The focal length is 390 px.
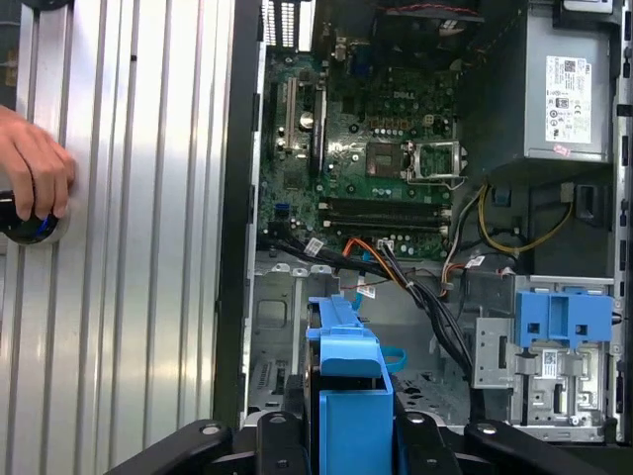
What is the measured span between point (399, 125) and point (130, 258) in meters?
0.368

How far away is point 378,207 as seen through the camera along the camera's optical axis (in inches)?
18.60

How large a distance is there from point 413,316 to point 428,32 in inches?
12.58

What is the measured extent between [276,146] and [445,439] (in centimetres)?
40.6

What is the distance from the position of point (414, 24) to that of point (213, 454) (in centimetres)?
37.9

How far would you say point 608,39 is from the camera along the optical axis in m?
0.352

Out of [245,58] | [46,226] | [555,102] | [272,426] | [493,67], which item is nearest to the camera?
[272,426]

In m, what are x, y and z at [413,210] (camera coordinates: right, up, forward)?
(0.120, 0.040, 0.474)

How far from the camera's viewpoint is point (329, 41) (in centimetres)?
44.4

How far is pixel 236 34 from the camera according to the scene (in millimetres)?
316

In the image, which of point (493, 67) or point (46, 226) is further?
point (46, 226)

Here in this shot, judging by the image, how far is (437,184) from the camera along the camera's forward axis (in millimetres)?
470

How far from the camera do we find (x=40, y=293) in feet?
1.526

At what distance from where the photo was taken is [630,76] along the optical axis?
342mm

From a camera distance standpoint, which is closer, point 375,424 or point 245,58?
point 375,424

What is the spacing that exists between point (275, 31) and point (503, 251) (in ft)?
1.170

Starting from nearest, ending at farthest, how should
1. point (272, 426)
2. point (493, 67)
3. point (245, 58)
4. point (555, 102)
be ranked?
point (272, 426), point (245, 58), point (555, 102), point (493, 67)

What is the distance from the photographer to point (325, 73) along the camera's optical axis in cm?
47.8

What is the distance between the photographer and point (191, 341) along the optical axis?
47.7 cm

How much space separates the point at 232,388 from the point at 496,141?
0.343 metres

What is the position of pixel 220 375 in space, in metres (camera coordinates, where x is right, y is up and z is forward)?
(-0.074, -0.104, 0.307)

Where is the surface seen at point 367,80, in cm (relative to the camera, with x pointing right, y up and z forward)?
(6.5, 20.1, 48.3)

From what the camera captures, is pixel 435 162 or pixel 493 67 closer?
pixel 493 67
